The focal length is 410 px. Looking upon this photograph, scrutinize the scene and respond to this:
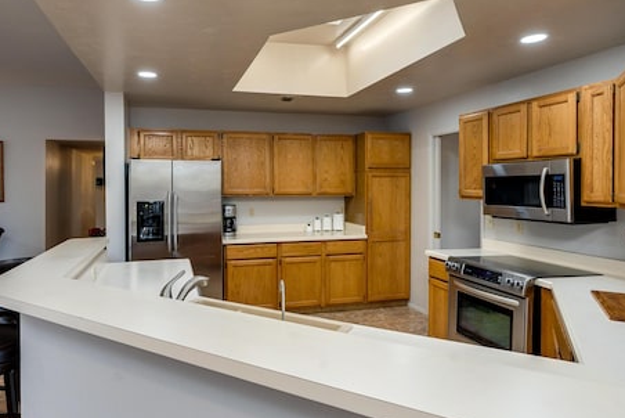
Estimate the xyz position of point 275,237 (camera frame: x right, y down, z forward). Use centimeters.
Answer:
(-43, 32, 472)

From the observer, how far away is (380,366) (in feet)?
2.96

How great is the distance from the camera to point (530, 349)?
8.64 ft

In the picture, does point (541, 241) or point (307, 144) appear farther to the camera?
point (307, 144)

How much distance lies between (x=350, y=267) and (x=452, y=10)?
296cm

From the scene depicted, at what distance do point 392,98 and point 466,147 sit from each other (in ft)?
3.34

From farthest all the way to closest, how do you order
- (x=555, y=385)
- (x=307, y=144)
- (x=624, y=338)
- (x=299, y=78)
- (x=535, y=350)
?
(x=307, y=144)
(x=299, y=78)
(x=535, y=350)
(x=624, y=338)
(x=555, y=385)

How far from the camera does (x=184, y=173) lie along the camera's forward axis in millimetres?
4102

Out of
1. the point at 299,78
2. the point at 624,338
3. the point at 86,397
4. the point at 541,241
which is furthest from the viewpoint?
the point at 299,78

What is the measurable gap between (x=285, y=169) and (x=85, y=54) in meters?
2.63

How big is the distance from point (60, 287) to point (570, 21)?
2898 millimetres

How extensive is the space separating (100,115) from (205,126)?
4.88 ft

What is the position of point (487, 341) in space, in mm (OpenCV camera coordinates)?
(1183, 900, 2984)

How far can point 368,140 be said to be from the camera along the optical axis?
4.89 meters

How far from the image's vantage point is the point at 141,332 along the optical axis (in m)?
1.05

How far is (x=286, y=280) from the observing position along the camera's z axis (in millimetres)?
4647

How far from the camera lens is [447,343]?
1.50 metres

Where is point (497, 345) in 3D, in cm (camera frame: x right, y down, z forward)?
(120, 89, 287)

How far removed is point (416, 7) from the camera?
119 inches

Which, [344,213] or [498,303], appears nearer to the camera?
[498,303]

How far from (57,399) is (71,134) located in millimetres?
4397

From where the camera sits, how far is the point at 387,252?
5.02 m

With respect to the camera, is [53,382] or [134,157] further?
[134,157]
